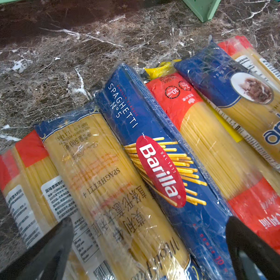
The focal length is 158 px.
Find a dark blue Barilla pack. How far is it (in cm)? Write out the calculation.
Location: (159, 157)
Edge pixels: (151, 188), (197, 159)
Size in pixels = sqrt((197 - 151)^2 + (188 - 159)^2) = 54 px
Real size: about 6.1 cm
Distance = focal length * real size / size in pixels = 158 * 6.1 / 54 = 17.8 cm
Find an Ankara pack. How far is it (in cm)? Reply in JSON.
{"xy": [268, 116], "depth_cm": 19.4}
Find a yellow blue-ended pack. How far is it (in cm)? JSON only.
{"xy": [113, 194], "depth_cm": 16.8}
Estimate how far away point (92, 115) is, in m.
0.209
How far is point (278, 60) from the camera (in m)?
0.380
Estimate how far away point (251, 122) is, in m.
0.203
